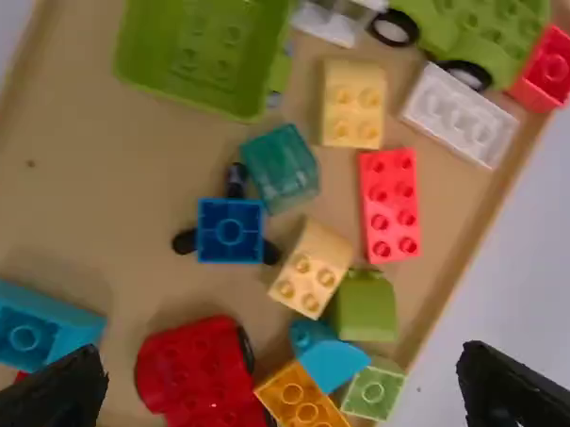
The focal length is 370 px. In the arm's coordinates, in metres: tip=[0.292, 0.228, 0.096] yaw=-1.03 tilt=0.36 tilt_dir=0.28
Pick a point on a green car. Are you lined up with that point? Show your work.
Green car: at (485, 33)
Spot straight below the gripper: (262, 266)
Gap right in the image ~ 0.115 m
Gap up in the image ~ 0.123 m
Image right, in the arm's axes = (cos(yaw), sin(yaw)) = (cos(-1.03), sin(-1.03)) = (0.515, -0.857)
Image up, in the arm's axes = (-sin(yaw), cos(yaw)) = (0.857, 0.515)
Move = gap right * image right + gap up * image up = 0.115 * (0.515, -0.857) + 0.123 * (0.857, 0.515) = (0.165, -0.035) m
Target = tip + move = (0.292, 0.228) + (0.165, -0.035) = (0.457, 0.193) m
Distance to move = sqrt(0.165**2 + (-0.035)**2) = 0.169 m
Lined up (within 0.02 m)? 0.169 >= 0.02, so no
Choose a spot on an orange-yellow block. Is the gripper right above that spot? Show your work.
Orange-yellow block: at (306, 405)
Spot straight below the gripper: (262, 266)
Gap right in the image ~ 0.024 m
Gap up in the image ~ -0.081 m
Image right, in the arm's axes = (cos(yaw), sin(yaw)) = (cos(-1.03), sin(-1.03)) = (0.515, -0.857)
Image up, in the arm's axes = (-sin(yaw), cos(yaw)) = (0.857, 0.515)
Move = gap right * image right + gap up * image up = 0.024 * (0.515, -0.857) + (-0.081) * (0.857, 0.515) = (-0.057, -0.062) m
Target = tip + move = (0.292, 0.228) + (-0.057, -0.062) = (0.235, 0.166) m
Distance to move = sqrt((-0.057)**2 + (-0.062)**2) = 0.084 m
Lined up (within 0.02 m)? 0.084 >= 0.02, so no
